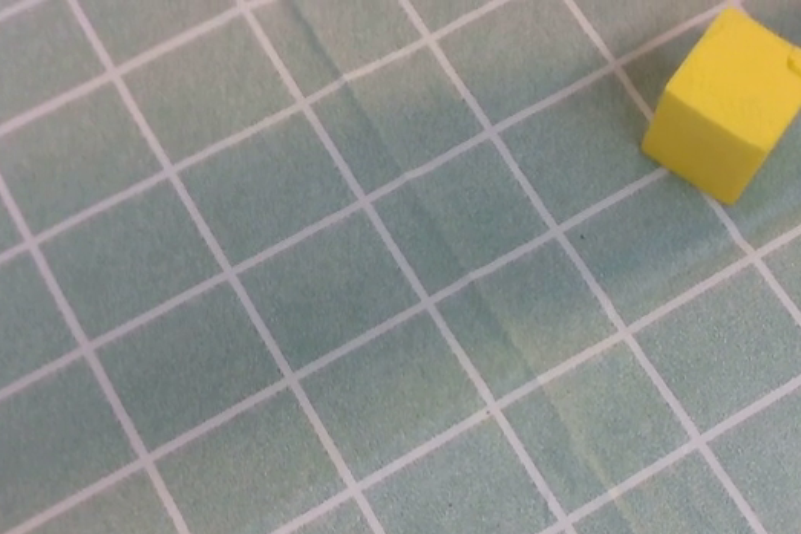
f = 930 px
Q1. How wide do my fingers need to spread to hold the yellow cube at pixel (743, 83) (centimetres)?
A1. About 3.5 cm, judging by the image.

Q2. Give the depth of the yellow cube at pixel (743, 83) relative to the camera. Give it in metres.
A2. 0.270 m or so.

